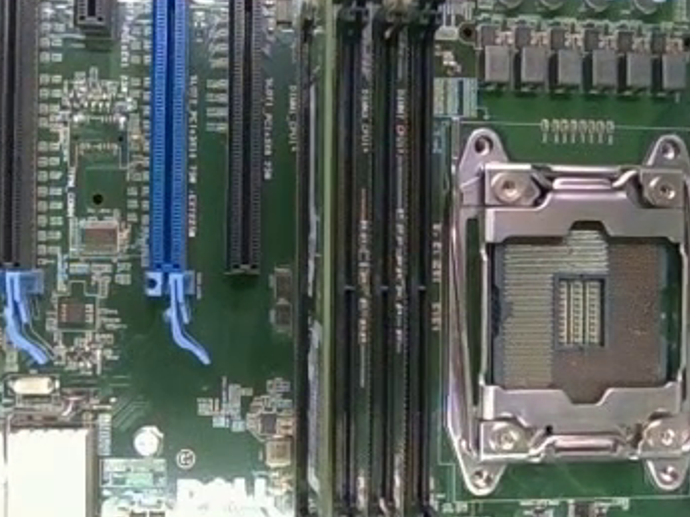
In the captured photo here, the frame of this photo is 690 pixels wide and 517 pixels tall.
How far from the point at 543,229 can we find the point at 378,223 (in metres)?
0.05

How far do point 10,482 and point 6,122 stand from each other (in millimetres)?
96

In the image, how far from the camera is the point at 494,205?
0.22m

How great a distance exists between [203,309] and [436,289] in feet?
0.21

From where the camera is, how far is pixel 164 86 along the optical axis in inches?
8.24

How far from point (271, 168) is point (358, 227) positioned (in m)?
0.03

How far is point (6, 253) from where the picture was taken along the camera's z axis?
0.670ft

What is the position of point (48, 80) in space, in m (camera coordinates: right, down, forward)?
(-0.081, -0.049, 0.211)

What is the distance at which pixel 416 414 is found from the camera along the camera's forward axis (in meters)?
0.22

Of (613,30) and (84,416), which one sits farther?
(613,30)

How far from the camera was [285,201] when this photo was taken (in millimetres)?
218

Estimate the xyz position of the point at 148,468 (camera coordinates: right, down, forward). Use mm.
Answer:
(-54, 58, 212)

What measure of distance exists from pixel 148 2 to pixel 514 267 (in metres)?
0.13

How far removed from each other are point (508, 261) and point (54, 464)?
0.14m

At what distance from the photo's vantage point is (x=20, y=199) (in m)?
0.21

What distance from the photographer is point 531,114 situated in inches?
8.99

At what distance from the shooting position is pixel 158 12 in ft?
0.68

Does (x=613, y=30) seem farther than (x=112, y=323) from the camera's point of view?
Yes

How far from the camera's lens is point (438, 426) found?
222 millimetres

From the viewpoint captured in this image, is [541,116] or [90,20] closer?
[90,20]

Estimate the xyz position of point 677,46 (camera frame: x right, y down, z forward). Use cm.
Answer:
(9.8, -6.2, 23.5)
